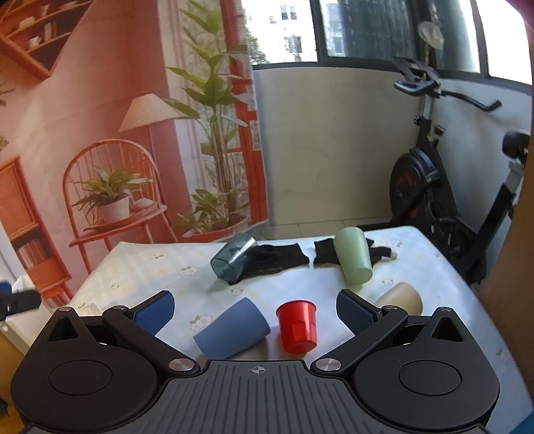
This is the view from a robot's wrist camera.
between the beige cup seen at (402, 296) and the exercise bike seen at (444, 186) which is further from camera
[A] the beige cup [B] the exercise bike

[B]

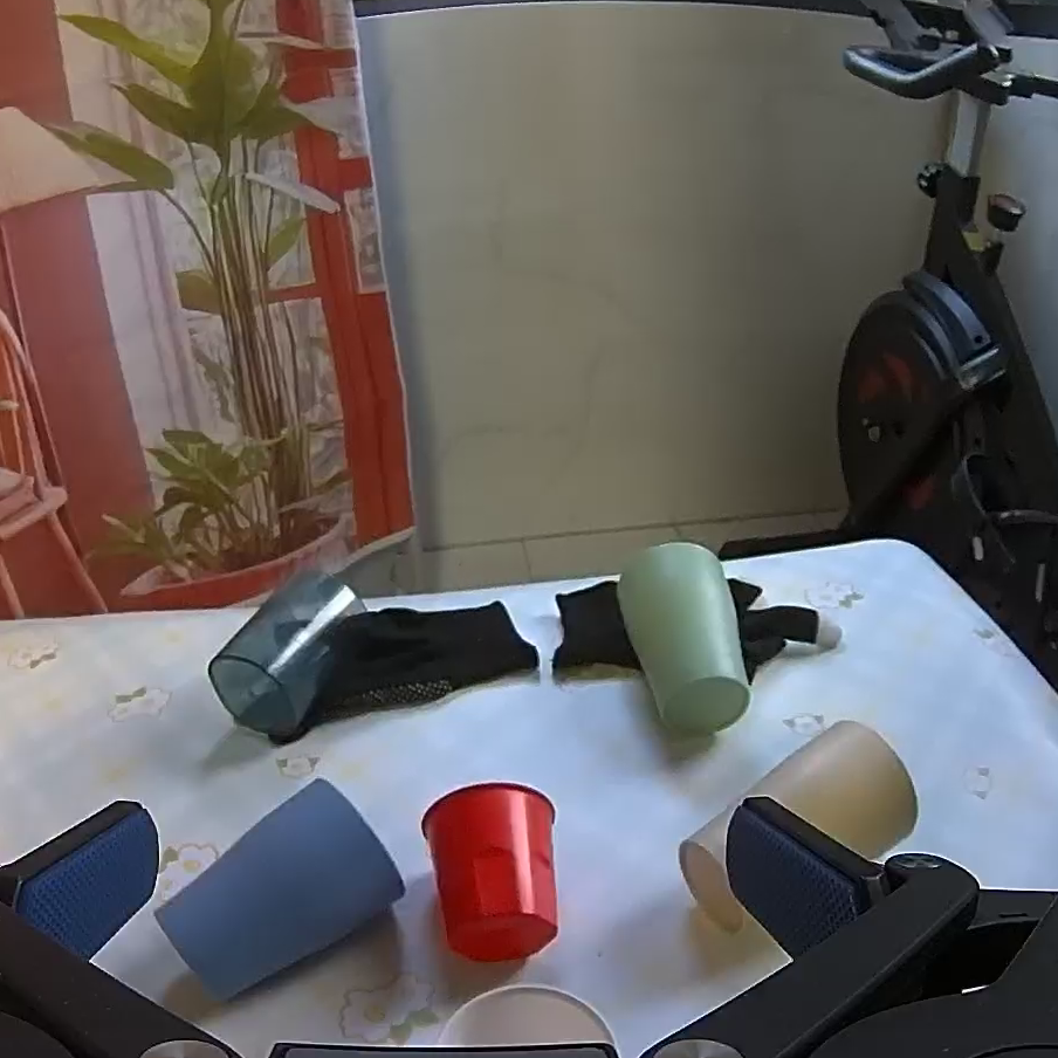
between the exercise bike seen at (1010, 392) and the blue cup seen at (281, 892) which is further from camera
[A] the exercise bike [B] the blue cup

[A]

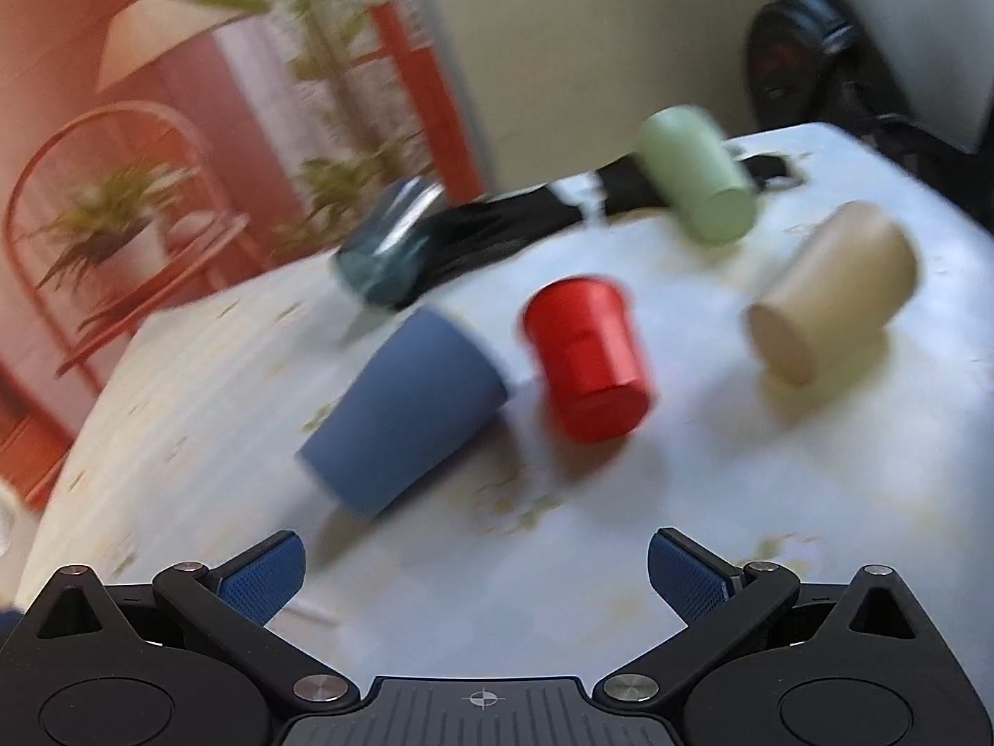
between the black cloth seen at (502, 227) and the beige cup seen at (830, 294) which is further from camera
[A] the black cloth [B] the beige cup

[A]

